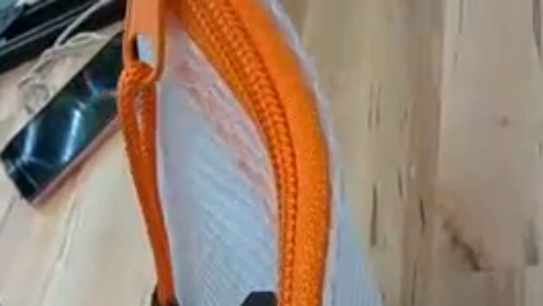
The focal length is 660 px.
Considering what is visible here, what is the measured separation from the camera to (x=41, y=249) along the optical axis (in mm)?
459

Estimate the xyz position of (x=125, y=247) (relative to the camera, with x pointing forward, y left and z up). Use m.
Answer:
(0.410, 0.093, -0.060)

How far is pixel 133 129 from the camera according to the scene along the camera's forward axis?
0.392ft

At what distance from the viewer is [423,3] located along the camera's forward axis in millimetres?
398

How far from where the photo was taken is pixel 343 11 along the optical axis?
1.428 feet

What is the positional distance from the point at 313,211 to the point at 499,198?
0.744 feet

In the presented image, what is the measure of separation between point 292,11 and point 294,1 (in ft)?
0.041

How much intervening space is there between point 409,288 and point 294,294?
0.219 meters

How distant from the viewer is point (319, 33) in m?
0.434

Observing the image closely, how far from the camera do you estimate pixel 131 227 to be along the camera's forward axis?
0.417 metres

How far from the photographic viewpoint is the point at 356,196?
33.7 cm

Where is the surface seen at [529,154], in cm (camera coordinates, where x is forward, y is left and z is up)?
(29.9, -11.2, -0.1)

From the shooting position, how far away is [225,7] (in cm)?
10.2

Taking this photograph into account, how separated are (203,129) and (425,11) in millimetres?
304

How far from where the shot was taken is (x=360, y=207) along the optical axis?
1.087 ft

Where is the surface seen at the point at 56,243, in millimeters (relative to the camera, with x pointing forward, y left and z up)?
(453, 152, -64)

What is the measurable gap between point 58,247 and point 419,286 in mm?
268
